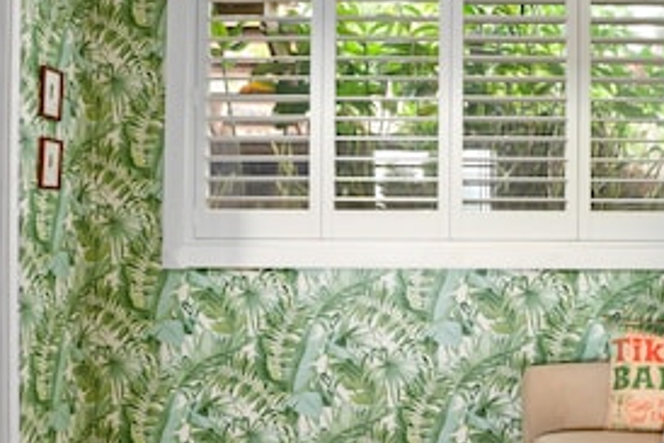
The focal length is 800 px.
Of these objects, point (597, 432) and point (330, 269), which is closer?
point (597, 432)

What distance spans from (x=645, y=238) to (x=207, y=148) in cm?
184

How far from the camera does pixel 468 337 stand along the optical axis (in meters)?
3.23

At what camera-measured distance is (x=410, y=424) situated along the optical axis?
3.27 metres

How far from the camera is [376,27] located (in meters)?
3.29

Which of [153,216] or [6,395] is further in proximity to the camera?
[153,216]

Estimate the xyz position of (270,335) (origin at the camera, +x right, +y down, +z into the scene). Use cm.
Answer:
(-24, 47, 336)

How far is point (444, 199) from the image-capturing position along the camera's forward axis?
10.6ft

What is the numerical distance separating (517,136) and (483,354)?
904 mm

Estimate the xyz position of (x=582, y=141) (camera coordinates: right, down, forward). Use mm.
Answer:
(1026, -326, 3144)

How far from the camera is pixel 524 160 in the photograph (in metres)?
3.18

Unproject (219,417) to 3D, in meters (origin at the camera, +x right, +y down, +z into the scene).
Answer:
(-0.44, 0.80, 3.39)

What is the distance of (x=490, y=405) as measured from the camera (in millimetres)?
3215

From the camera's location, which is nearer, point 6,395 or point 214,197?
point 6,395

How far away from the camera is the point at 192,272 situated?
11.2 feet

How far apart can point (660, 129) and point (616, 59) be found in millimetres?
344

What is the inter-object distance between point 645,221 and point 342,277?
4.16 feet

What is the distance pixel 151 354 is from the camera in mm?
3437

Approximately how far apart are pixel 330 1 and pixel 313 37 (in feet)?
0.55

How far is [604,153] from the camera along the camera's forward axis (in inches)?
124

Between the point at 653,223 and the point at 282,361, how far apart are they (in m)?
1.63
